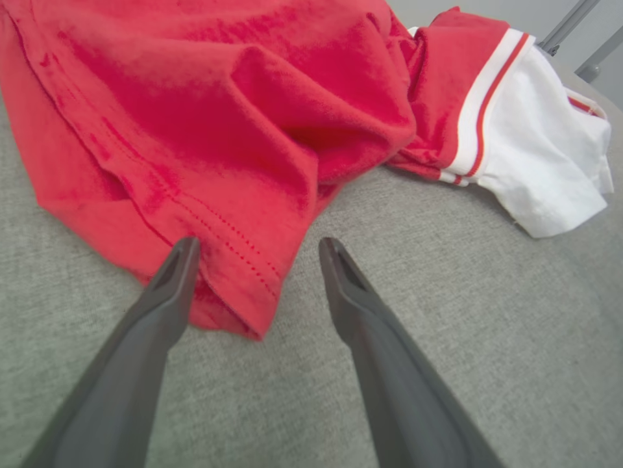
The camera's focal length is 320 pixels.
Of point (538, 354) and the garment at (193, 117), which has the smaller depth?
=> garment at (193, 117)
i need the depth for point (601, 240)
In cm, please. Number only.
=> 21.3
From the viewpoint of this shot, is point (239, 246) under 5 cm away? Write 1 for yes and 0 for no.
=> 0
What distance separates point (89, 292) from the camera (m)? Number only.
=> 0.093
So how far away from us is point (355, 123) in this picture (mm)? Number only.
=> 106
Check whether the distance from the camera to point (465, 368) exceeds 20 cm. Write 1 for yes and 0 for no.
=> 0
